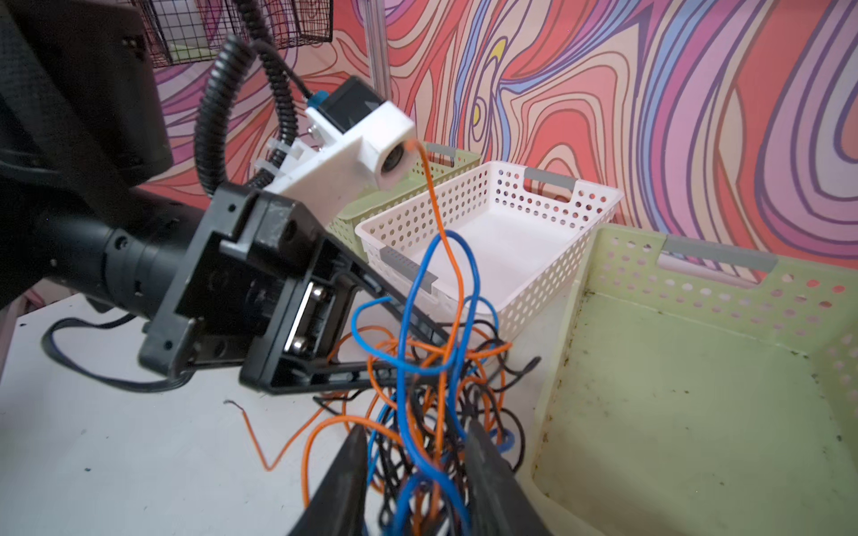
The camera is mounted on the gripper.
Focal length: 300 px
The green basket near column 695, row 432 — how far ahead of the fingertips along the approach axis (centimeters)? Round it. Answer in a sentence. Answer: Moving straight along its axis, the tool tip reaches the level of the green basket near column 695, row 432 after 9 centimeters.
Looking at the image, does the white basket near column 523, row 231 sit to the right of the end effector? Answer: yes
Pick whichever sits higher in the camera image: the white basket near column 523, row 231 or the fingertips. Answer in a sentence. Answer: In the camera image, the white basket near column 523, row 231 appears higher than the fingertips.
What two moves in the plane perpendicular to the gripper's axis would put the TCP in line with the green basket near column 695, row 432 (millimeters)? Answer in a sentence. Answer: The sideways and vertical offset from the gripper's axis to the green basket near column 695, row 432 is 227 millimeters to the right and 129 millimeters down.
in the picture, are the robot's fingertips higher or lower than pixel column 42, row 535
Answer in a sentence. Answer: The robot's fingertips are higher in the picture.
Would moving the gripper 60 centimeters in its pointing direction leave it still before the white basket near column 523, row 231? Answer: no
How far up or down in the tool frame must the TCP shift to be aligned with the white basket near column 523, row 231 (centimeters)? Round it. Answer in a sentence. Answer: The TCP, moving up or down in the gripper frame to center on the white basket near column 523, row 231, needs to go 8 centimeters down.
